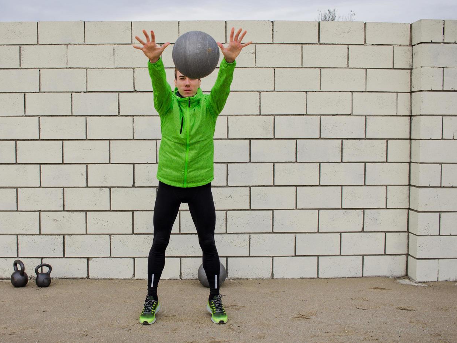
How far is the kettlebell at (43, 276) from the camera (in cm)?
340.8
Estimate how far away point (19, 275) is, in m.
3.40
